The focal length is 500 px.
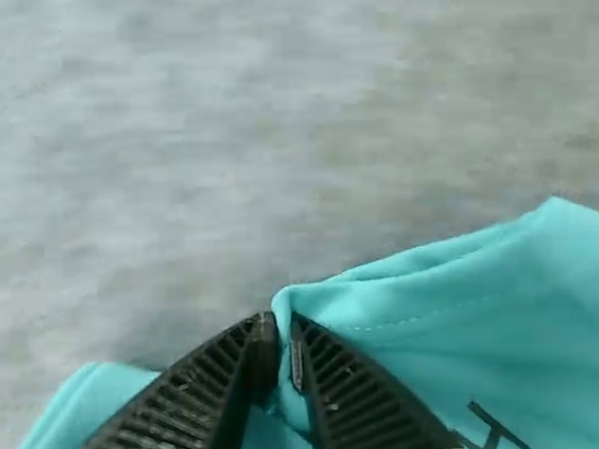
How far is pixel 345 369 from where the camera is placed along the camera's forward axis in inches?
4.00

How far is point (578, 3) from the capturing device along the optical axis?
0.12m

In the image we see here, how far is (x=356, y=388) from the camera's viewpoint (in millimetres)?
97

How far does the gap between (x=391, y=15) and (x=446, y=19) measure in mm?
13

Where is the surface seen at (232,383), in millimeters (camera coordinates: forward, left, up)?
(100, 14, -32)

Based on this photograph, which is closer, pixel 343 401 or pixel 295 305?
pixel 343 401

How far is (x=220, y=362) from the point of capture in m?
0.11

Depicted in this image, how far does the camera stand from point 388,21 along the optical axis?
0.12 meters

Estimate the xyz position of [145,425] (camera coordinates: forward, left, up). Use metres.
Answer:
(0.088, 0.027, -0.036)

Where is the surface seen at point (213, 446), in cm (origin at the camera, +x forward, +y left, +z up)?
(8.6, 1.5, -3.8)

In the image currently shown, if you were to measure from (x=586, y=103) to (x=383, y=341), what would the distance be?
0.08m

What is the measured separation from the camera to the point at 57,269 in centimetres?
12.5

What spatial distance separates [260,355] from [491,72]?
87 mm

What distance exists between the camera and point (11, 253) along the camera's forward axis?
0.404 ft

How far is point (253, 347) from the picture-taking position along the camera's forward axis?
117mm

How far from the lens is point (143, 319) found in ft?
0.42

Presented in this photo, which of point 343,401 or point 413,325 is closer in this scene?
point 343,401

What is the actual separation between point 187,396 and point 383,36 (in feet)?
0.29
